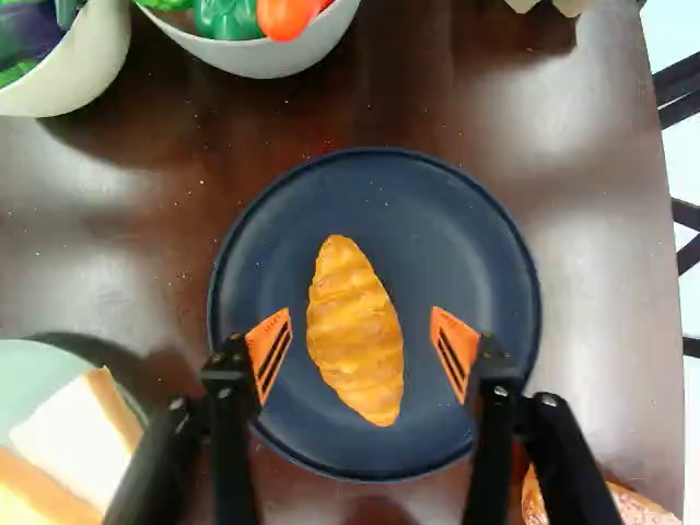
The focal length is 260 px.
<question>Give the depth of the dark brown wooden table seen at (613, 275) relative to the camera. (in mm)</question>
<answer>220</answer>
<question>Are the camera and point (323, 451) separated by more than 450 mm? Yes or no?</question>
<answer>no</answer>
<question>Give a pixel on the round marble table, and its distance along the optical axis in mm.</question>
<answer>not found</answer>
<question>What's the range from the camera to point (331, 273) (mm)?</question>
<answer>179</answer>
